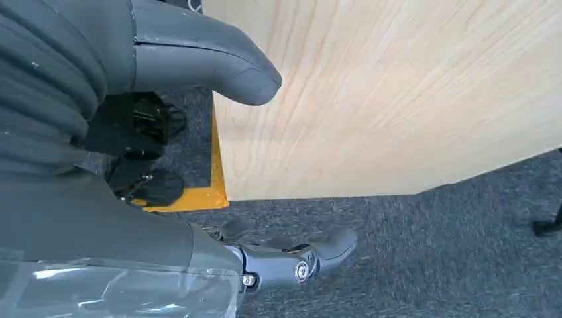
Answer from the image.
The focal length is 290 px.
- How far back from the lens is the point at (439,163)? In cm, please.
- 55.3 cm
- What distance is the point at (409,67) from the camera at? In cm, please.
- 25.5 cm
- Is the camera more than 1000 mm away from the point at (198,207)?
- nope
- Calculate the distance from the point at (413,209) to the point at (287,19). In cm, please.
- 79.0 cm
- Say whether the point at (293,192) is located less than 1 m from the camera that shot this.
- yep
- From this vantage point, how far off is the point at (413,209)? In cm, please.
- 84.4 cm
